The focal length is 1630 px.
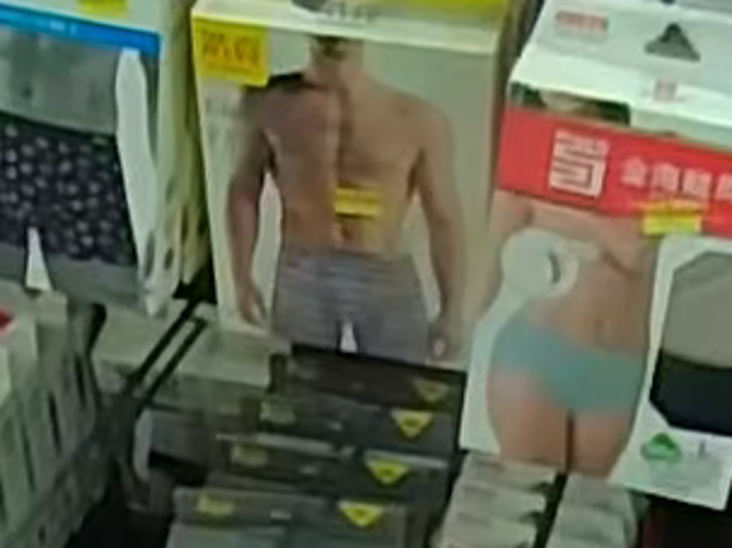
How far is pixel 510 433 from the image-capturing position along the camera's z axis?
0.691 m

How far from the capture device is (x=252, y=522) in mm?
934

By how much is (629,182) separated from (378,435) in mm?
409

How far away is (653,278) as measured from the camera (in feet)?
2.083

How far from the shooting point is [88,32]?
2.294 ft

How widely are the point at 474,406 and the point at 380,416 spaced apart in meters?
0.301

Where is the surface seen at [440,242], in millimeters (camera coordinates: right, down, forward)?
(34, -14, 737)

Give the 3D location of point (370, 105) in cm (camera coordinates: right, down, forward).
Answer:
(0.2, -7.2, 69.6)

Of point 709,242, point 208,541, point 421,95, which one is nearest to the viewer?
point 709,242

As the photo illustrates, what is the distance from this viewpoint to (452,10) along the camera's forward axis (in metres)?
0.675

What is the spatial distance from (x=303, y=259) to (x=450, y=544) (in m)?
0.251

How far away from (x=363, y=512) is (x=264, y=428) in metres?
0.116

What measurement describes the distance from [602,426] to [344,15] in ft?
0.664

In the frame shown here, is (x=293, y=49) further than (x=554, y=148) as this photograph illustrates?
Yes

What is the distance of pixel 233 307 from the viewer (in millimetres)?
797

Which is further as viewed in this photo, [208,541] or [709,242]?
[208,541]

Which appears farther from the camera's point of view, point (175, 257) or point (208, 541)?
point (208, 541)

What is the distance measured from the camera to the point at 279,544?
916 mm

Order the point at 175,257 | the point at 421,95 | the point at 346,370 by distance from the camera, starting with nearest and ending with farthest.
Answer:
the point at 421,95
the point at 175,257
the point at 346,370

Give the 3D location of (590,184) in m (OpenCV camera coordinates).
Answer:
(0.086, -0.034, 0.621)

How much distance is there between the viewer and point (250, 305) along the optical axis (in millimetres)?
793

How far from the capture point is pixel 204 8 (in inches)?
27.33

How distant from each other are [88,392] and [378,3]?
527mm
